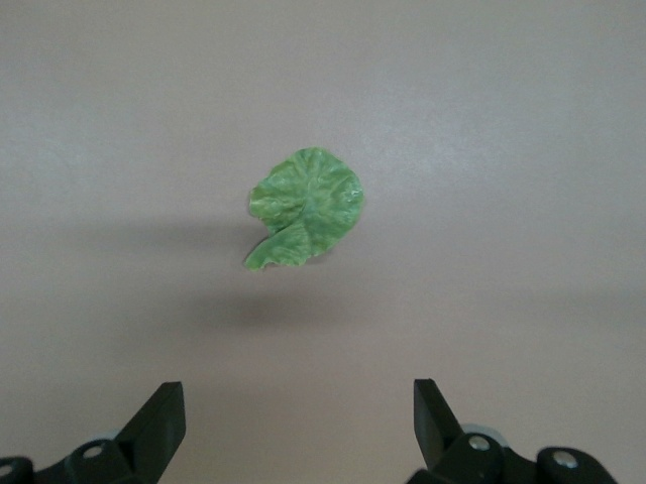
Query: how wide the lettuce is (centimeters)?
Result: 10.0 centimeters
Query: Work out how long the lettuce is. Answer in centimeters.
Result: 14.9 centimeters
